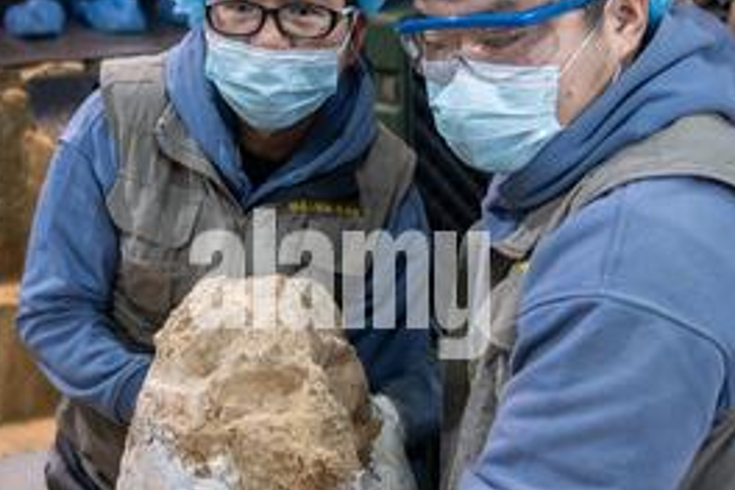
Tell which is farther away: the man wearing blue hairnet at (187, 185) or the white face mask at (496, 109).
The man wearing blue hairnet
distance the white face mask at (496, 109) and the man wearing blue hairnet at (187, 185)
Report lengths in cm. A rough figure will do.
52 centimetres
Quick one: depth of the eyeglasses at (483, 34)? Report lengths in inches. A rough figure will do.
59 inches
